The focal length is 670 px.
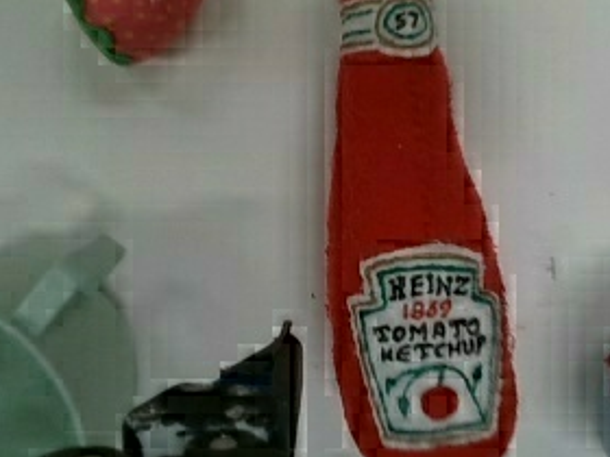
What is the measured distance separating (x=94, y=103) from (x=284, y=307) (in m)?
0.119

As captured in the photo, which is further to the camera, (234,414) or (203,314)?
(203,314)

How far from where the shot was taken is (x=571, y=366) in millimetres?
277

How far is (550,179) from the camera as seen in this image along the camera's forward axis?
0.929 ft

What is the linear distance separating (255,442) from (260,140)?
0.199 m

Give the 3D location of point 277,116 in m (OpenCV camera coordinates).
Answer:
(-0.012, -0.048, 0.289)

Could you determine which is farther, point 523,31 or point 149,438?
point 523,31

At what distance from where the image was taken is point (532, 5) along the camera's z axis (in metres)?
0.286

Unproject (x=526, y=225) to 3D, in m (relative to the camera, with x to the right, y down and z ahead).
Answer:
(0.094, -0.001, 0.282)

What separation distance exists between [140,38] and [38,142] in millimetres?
69

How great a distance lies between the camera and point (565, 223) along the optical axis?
0.282m

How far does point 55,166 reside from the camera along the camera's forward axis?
11.25 inches

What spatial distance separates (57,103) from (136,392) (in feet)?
0.415

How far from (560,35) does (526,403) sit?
15.7 cm

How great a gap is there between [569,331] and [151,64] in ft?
0.689

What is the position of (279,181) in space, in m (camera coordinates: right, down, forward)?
(-0.011, -0.020, 0.289)

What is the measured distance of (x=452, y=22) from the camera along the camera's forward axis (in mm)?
286

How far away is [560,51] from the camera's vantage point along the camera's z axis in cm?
28.6

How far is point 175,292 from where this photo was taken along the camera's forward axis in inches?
11.21

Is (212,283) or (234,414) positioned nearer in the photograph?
(234,414)

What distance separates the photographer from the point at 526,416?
27.4 centimetres
